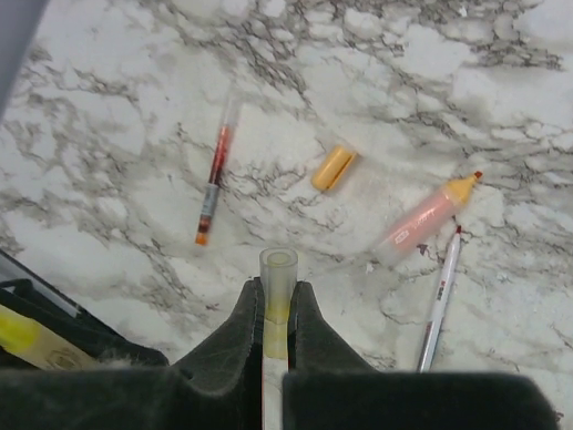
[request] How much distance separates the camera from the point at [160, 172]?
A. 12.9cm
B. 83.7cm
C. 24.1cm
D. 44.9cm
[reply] D.
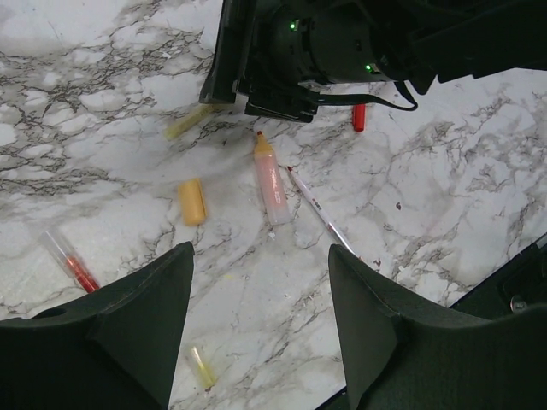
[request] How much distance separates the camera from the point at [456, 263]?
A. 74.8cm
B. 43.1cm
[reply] B.
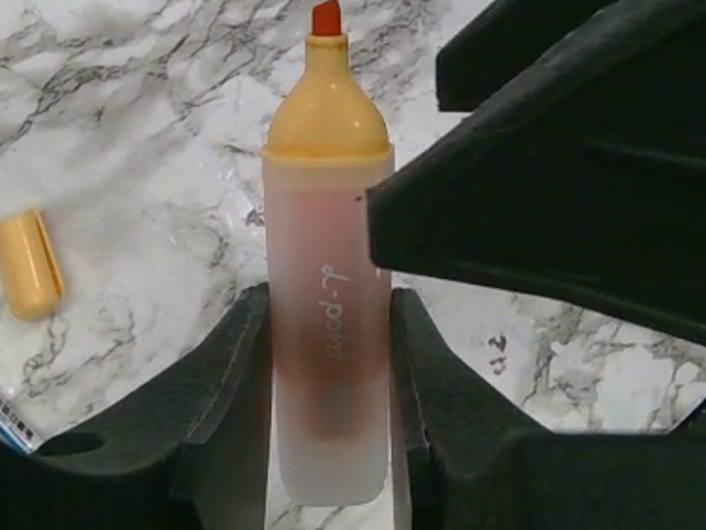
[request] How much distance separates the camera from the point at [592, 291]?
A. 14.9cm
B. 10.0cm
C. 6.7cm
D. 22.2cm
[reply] B.
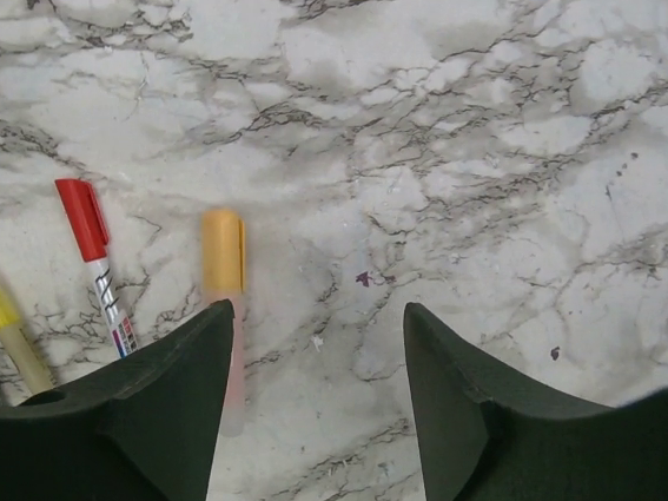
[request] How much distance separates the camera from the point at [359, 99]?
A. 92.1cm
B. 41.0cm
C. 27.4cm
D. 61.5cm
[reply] C.
